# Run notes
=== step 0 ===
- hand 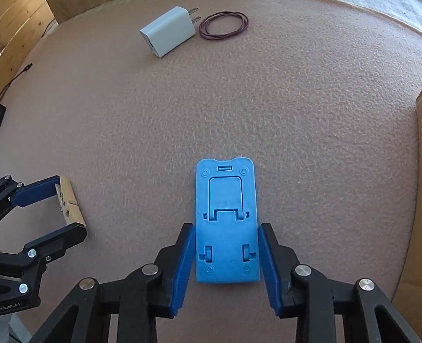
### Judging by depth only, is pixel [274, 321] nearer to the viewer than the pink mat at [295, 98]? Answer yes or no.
yes

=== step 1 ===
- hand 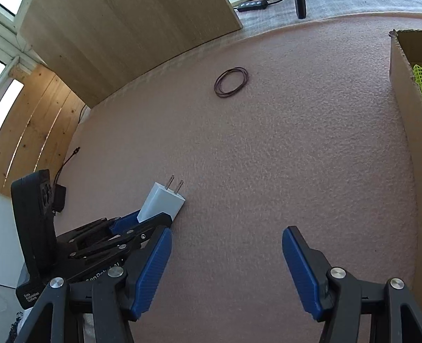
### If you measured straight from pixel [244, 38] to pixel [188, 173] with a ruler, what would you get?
Measured in 3D, the distance from pixel [244, 38] to pixel [188, 173] is 9.8 in.

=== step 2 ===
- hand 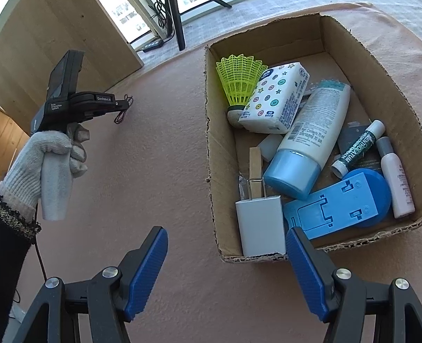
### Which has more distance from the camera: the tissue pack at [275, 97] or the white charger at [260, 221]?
Out of the white charger at [260, 221] and the tissue pack at [275, 97], the one further from the camera is the tissue pack.

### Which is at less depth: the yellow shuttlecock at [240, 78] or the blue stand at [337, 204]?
Looking at the yellow shuttlecock at [240, 78] and the blue stand at [337, 204], the camera sits closer to the blue stand.

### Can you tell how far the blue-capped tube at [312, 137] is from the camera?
The blue-capped tube at [312, 137] lies at roughly 6.5 in from the camera.

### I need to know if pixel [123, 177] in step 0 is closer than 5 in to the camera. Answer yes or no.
no

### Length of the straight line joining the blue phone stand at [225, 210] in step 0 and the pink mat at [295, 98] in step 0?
The distance of the blue phone stand at [225, 210] in step 0 from the pink mat at [295, 98] in step 0 is about 3.8 in.

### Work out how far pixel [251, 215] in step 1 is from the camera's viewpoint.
Pixel [251, 215] in step 1 lies at roughly 7.6 in from the camera.

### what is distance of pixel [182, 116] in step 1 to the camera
Measured from the camera, pixel [182, 116] in step 1 is 12.1 in away.

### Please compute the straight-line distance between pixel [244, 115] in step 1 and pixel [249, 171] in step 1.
A straight line from pixel [244, 115] in step 1 to pixel [249, 171] in step 1 would be 2.8 in long.

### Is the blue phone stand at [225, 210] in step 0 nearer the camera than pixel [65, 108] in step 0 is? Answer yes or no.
yes

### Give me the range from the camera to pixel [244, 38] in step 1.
Pixel [244, 38] in step 1 appears at a camera distance of 12.4 in.

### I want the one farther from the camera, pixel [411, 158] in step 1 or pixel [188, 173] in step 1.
Of the pair pixel [411, 158] in step 1 and pixel [188, 173] in step 1, the one farther out is pixel [188, 173] in step 1.

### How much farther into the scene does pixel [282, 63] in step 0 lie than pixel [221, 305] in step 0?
The camera's distance to pixel [282, 63] in step 0 is greater than its distance to pixel [221, 305] in step 0 by 1.6 in.

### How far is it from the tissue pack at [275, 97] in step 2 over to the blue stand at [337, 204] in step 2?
The tissue pack at [275, 97] in step 2 and the blue stand at [337, 204] in step 2 are 4.2 in apart.

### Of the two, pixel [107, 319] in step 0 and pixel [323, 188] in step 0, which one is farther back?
Of pixel [107, 319] in step 0 and pixel [323, 188] in step 0, the one sitting further away is pixel [323, 188] in step 0.

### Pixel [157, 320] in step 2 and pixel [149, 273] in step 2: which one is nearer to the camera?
Checking pixel [157, 320] in step 2 against pixel [149, 273] in step 2, the one with less depth is pixel [149, 273] in step 2.

